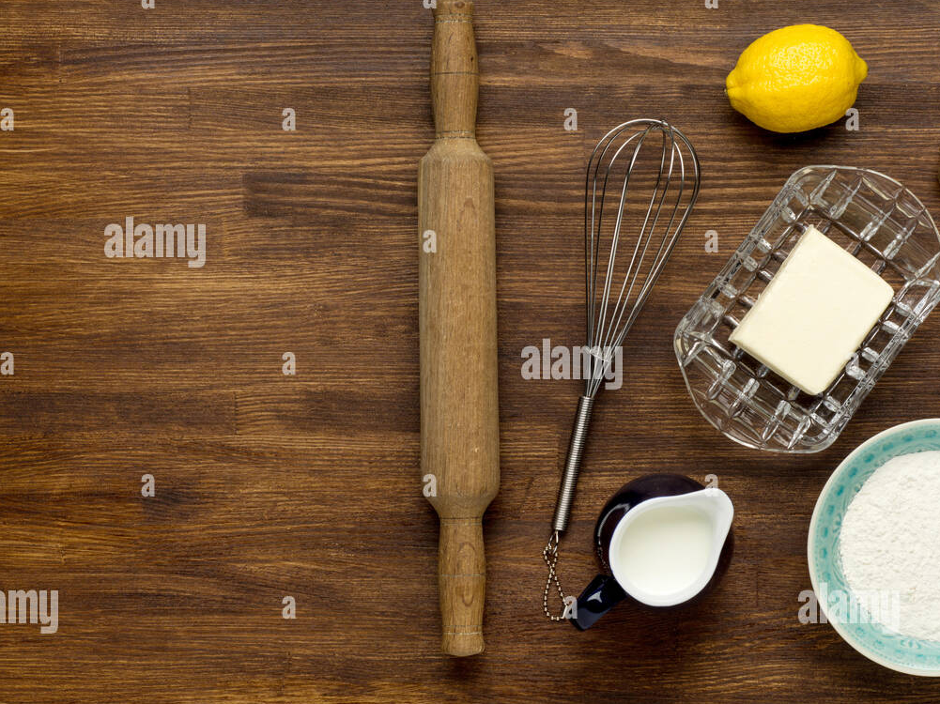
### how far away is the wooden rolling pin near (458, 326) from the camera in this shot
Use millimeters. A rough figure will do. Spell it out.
five hundred seventy-seven millimetres

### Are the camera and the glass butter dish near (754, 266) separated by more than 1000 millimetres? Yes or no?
no

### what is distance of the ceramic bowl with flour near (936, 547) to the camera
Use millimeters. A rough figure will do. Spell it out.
five hundred ninety-one millimetres

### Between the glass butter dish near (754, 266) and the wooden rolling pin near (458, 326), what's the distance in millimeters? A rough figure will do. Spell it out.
one hundred eighty-three millimetres

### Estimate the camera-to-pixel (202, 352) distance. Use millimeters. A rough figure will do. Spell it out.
six hundred nineteen millimetres

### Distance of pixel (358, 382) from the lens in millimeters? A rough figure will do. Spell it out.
six hundred seventeen millimetres

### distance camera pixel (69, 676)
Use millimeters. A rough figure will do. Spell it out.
six hundred eighteen millimetres

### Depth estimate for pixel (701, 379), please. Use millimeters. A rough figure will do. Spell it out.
six hundred seven millimetres

